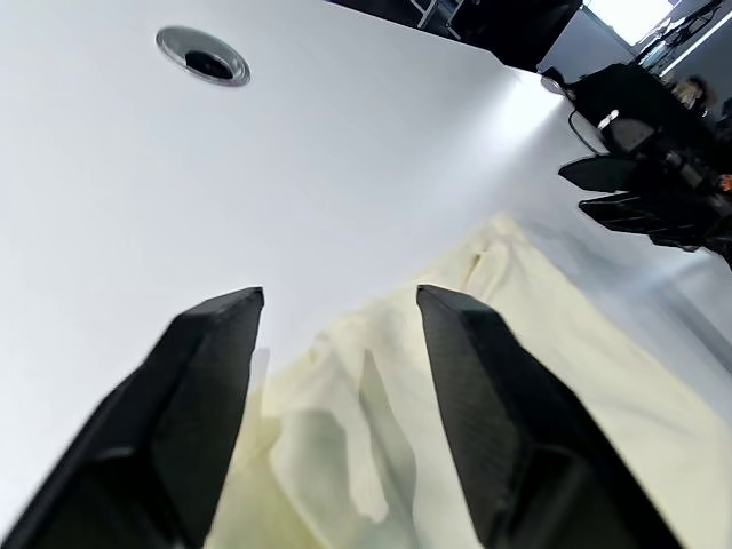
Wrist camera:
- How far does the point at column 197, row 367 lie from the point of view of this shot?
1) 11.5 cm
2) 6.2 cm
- 2) 6.2 cm
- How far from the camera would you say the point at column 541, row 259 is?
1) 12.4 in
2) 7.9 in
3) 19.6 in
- 1) 12.4 in
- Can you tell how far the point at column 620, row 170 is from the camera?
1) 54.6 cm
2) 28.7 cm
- 2) 28.7 cm
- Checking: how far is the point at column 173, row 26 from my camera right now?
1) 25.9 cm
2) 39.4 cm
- 1) 25.9 cm
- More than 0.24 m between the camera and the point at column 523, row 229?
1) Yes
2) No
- 1) Yes
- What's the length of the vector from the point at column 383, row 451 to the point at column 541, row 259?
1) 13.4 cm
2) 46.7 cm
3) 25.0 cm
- 3) 25.0 cm
